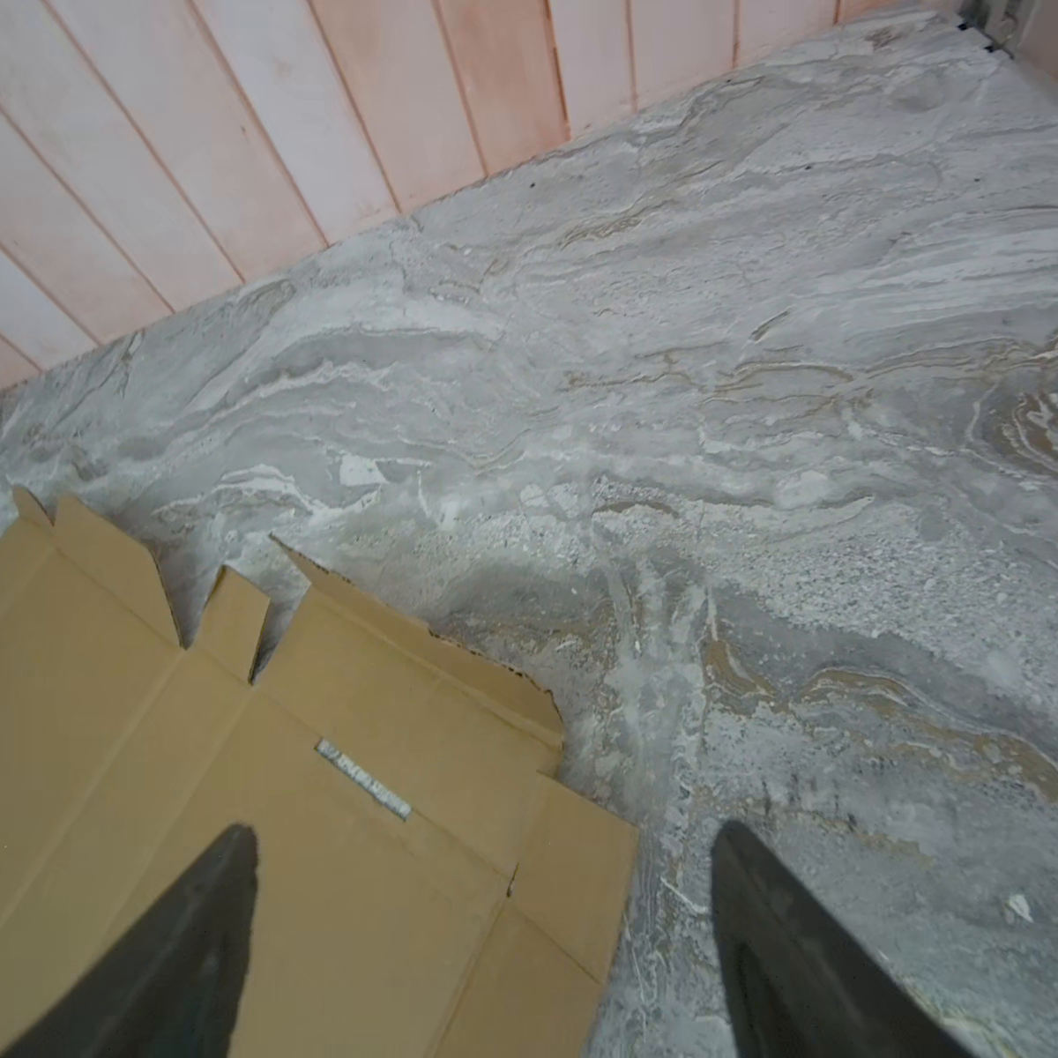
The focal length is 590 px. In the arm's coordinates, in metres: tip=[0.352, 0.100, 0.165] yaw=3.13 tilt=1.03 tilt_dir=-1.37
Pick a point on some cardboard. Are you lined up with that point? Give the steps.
Cardboard: pixel (60, 747)
Going straight down, the gripper lands at: (601, 871)
Offset right in the image ≈ -0.295 m
Offset up in the image ≈ 0.061 m
Image right, in the arm's axes = (cos(yaw), sin(yaw)) = (cos(3.13), sin(3.13)) = (-1.000, 0.012)
Image up, in the arm's axes = (-sin(yaw), cos(yaw)) = (-0.012, -1.000)
Move = offset right × image right + offset up × image up = -0.295 × (-1.000, 0.012) + 0.061 × (-0.012, -1.000) = (0.294, -0.065) m
Goal = tip + move = (0.352, 0.100) + (0.294, -0.065) = (0.646, 0.035) m
Distance to move = √(0.294² + (-0.065)²) = 0.301 m
Lined up (within 0.02 m)? 0.301 ≥ 0.02, so no
